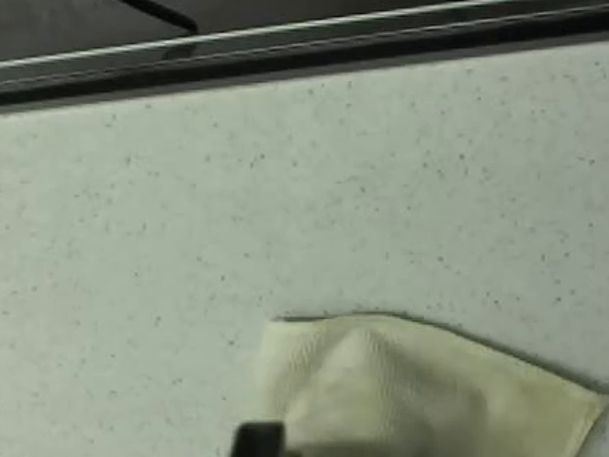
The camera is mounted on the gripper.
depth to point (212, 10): 49.0 inches.
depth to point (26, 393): 19.4 inches.
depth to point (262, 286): 17.6 inches.
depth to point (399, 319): 17.1 inches.
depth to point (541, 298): 16.6 inches.
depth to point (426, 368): 17.1 inches.
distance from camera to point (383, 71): 15.8 inches.
